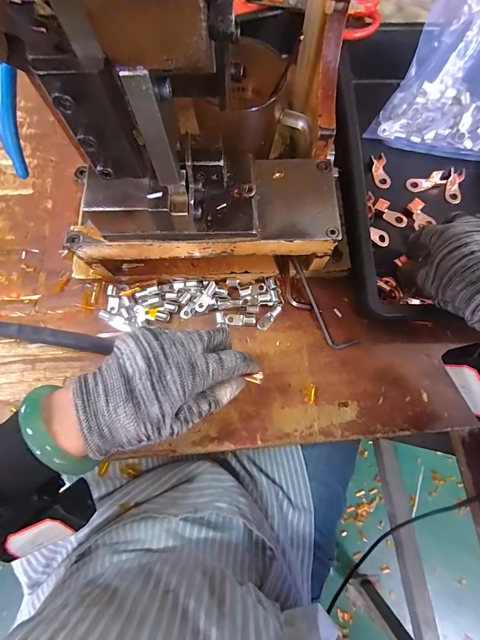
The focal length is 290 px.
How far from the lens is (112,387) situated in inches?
7.62

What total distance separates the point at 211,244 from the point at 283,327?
0.398ft

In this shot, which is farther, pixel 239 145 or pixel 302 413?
pixel 302 413

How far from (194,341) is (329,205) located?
170 mm

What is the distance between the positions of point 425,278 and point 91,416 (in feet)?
0.954

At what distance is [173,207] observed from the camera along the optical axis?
0.219 meters

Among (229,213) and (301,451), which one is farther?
(301,451)

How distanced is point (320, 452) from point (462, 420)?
0.226 m

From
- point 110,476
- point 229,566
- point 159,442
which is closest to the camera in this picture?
point 159,442

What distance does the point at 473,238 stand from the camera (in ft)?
0.764

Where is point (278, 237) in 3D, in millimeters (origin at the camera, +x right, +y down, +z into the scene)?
(34, -72, 254)

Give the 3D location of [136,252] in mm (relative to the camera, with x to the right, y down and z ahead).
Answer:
(-94, -61, 263)

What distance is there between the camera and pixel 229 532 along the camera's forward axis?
0.337m

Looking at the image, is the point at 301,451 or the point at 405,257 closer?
the point at 405,257

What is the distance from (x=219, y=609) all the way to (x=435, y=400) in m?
0.264

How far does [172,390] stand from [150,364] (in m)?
0.024

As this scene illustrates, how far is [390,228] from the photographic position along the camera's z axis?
13.39 inches

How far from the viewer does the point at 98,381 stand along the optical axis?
200 millimetres

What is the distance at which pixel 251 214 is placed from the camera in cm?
24.7

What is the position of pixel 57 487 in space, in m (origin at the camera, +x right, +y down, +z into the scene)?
(-0.149, 0.138, 0.238)

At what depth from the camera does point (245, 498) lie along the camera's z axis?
365 mm

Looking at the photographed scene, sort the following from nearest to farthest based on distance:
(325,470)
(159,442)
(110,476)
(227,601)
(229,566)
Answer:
(227,601) < (159,442) < (229,566) < (110,476) < (325,470)

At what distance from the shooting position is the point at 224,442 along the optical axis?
0.286 meters
